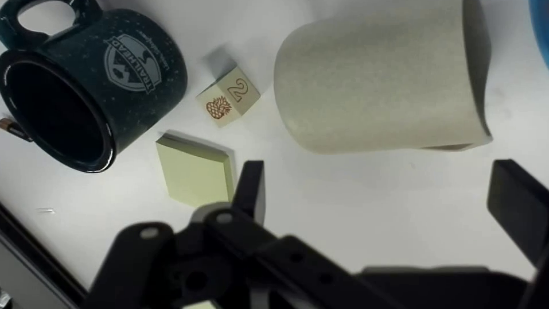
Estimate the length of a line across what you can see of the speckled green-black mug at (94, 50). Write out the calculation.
Physical size ≈ 12.3 cm
Opposite edges: (18, 121), (135, 12)
Size in pixels = √((135 - 18)² + (121 - 12)²) = 160 px
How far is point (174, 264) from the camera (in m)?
0.11
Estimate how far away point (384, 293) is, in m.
0.08
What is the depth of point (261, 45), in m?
0.30
